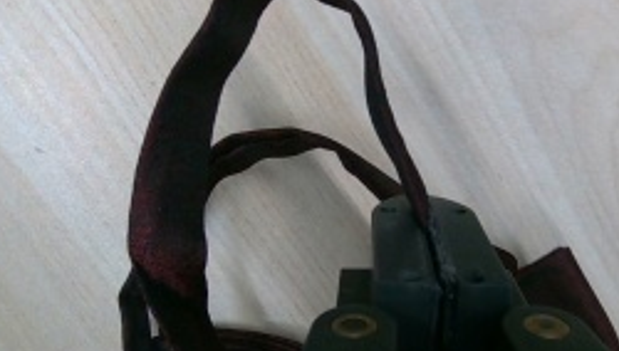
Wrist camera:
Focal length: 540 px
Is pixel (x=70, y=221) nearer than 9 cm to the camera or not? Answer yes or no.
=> no
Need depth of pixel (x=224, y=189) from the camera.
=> approximately 14.7 cm
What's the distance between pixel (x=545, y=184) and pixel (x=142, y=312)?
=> approximately 11.6 cm
